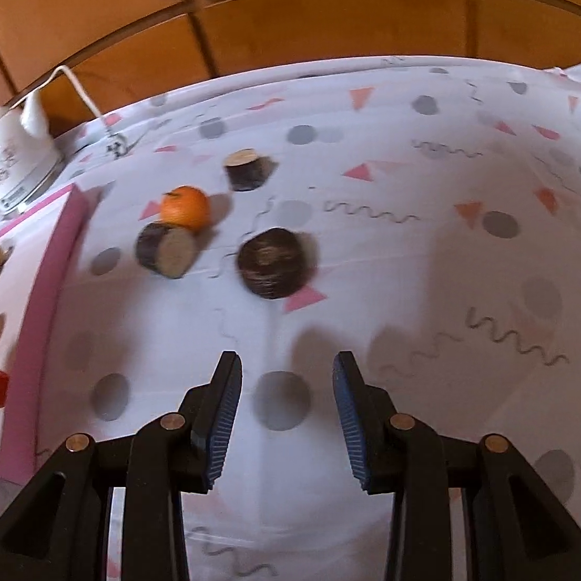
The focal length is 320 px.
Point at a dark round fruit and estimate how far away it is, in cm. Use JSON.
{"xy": [275, 262], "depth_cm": 18.1}
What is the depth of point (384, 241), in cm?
20.4
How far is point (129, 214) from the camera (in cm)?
27.7
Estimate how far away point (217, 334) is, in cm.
18.2
